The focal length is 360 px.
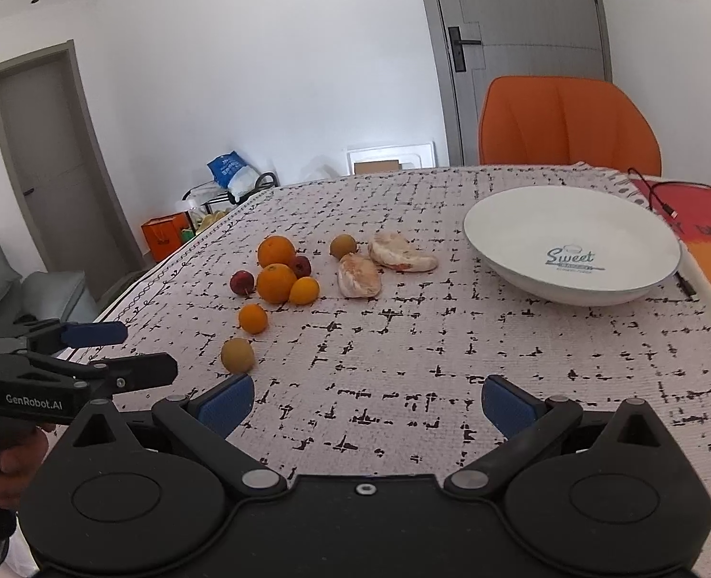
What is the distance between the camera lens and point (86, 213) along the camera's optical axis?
2.083 meters

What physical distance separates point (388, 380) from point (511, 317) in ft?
0.342

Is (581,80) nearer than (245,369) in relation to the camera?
No

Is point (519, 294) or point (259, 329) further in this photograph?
point (259, 329)

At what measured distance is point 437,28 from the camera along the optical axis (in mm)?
1320

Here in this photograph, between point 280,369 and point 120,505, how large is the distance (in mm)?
211

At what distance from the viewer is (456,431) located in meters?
0.180

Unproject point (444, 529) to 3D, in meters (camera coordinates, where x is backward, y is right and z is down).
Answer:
(-0.044, 0.013, 0.036)

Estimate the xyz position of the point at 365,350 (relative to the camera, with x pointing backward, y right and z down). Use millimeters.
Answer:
(-251, 7, 44)

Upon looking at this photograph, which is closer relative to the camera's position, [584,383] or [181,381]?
[584,383]

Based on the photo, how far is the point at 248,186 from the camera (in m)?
1.933

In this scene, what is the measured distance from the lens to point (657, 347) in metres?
0.180

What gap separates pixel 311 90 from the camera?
169.1cm

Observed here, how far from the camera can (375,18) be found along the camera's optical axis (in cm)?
137.6

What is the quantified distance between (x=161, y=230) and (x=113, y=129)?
3.135 ft

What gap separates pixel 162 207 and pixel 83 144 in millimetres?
870

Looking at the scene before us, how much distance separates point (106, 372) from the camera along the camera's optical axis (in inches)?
5.91

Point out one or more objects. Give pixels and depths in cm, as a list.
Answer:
- white bowl [571,243]: 30.1 cm
